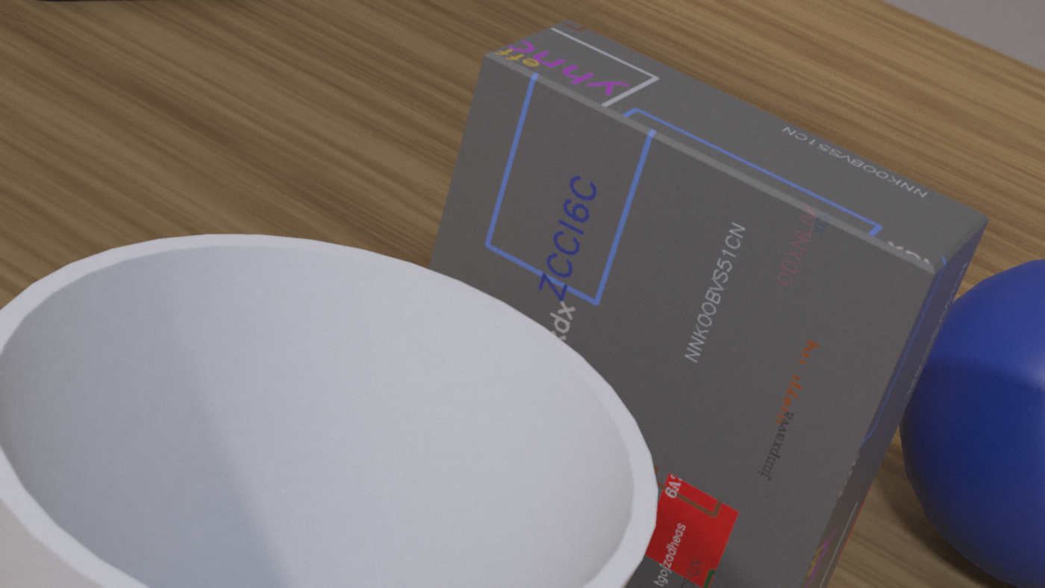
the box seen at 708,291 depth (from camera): 27 centimetres
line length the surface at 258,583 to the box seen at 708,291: 8 centimetres
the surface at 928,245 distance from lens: 26 centimetres
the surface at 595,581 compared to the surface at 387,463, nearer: the surface at 595,581
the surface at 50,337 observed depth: 22 centimetres
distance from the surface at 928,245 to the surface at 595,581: 9 centimetres
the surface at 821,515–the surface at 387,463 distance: 7 centimetres
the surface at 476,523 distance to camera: 25 centimetres
